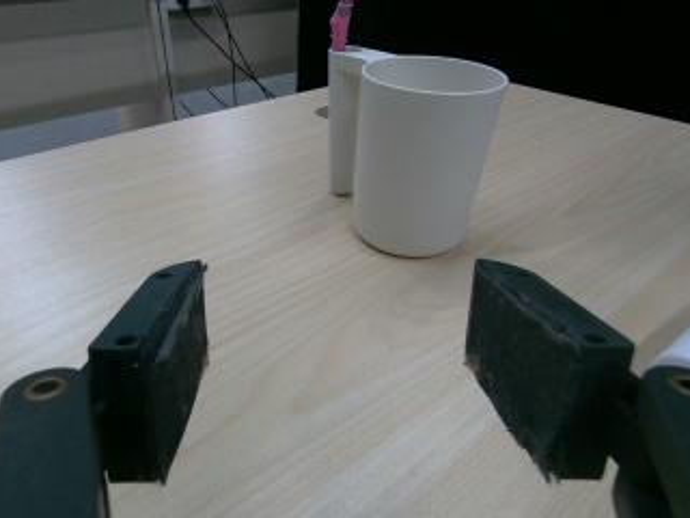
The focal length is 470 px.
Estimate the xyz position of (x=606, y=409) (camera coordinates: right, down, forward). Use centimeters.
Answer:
(3.9, 2.3, 7.4)

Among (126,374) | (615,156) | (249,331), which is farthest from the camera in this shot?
(615,156)

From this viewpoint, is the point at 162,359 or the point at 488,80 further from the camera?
the point at 488,80

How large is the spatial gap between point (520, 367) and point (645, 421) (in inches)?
0.88

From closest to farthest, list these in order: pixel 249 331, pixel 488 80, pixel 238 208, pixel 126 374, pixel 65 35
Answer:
pixel 126 374 → pixel 249 331 → pixel 488 80 → pixel 238 208 → pixel 65 35

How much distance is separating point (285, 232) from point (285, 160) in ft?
0.378

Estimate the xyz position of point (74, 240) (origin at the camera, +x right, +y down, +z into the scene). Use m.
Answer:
(-0.170, -0.011, 0.279)

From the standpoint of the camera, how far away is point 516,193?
36.0 cm

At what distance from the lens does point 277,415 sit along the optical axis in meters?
0.187

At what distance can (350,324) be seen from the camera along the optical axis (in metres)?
0.234

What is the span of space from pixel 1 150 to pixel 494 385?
2357mm

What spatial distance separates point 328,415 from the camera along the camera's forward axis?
0.619ft

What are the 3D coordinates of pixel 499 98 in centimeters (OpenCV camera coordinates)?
(7.5, -7.9, 23.8)

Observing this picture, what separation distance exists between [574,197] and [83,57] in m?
1.562

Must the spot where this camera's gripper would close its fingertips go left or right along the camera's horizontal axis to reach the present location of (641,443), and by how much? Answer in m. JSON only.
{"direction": "right", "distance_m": 0.041}

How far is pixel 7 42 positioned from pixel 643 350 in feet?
5.437

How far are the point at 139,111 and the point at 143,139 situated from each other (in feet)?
5.229

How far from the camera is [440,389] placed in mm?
204

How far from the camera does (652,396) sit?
65mm

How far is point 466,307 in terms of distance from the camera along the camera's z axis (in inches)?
9.81

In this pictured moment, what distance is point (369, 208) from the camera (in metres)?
0.275

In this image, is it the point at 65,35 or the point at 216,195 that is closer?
the point at 216,195

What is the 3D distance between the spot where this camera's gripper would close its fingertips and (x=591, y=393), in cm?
5.7

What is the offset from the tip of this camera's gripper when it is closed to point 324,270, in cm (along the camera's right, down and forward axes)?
(-1.1, -0.1, 15.5)

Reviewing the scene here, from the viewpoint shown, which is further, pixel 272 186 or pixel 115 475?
pixel 272 186

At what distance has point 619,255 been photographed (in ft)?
0.975

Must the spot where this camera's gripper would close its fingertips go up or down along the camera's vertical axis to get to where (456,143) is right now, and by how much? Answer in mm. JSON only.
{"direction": "up", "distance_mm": 65}
